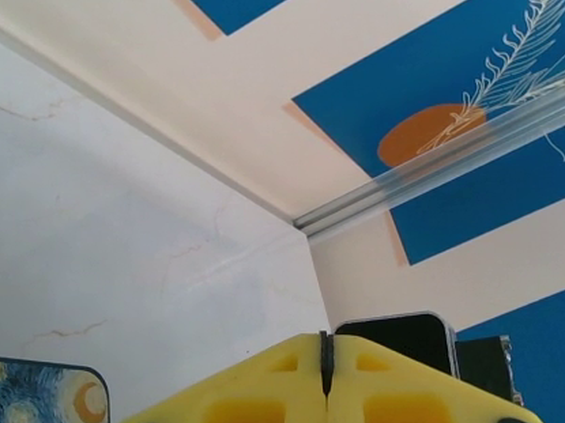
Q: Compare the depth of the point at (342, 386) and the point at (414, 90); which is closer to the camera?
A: The point at (342, 386).
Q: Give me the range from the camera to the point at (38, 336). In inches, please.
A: Roughly 14.0 inches.
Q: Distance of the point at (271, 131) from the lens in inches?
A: Roughly 26.0 inches.
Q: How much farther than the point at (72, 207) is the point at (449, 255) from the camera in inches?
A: Roughly 13.1 inches.
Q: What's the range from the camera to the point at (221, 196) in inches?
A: Roughly 25.4 inches.
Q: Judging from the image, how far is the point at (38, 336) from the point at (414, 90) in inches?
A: Roughly 19.5 inches.
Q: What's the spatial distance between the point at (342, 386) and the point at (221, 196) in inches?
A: Roughly 22.8 inches.
